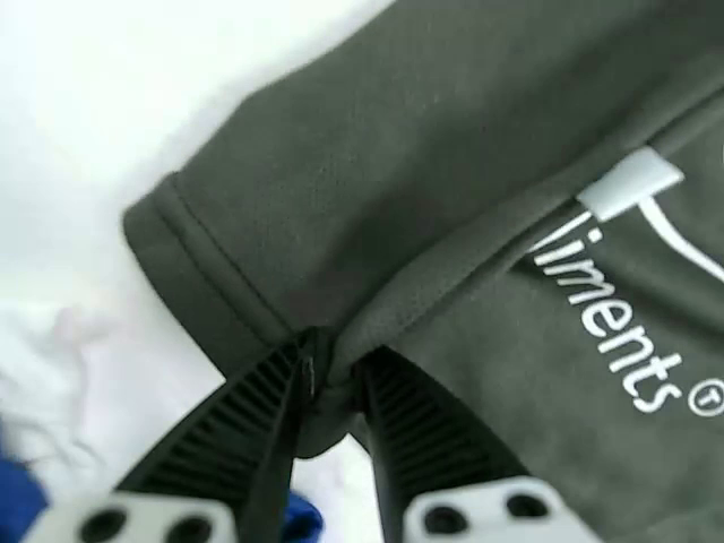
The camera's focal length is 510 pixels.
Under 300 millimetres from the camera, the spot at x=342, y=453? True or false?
true
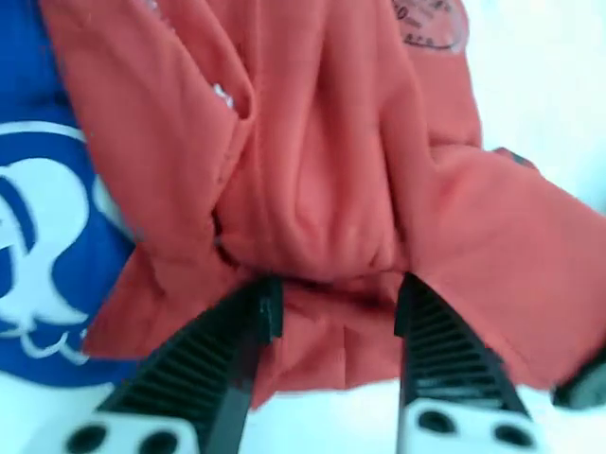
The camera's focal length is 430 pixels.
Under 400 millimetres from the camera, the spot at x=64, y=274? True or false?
true
